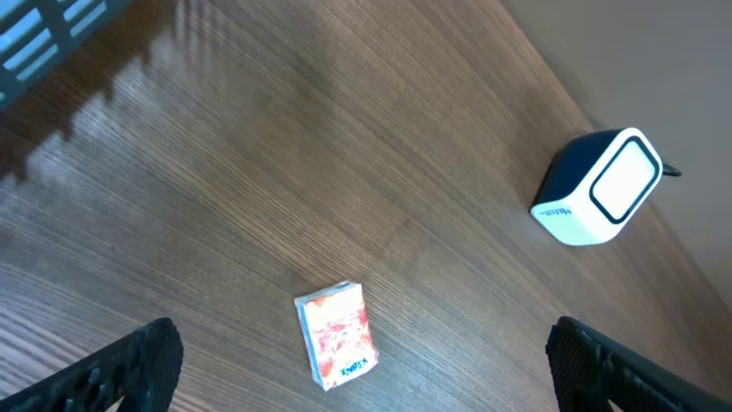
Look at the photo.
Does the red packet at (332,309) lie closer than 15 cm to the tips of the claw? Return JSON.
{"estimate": false}
